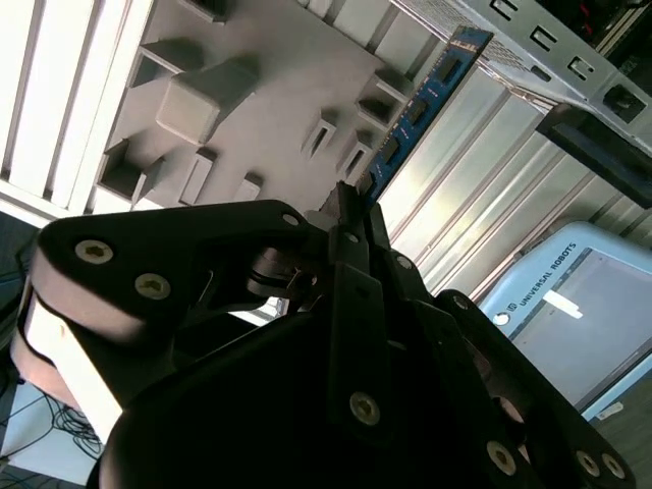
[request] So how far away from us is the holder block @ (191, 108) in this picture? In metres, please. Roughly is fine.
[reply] 0.21 m.
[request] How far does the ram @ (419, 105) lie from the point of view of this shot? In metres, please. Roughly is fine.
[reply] 0.15 m.
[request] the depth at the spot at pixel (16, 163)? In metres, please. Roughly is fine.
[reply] 0.38 m.
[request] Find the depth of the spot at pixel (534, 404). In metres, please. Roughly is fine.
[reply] 0.10 m.
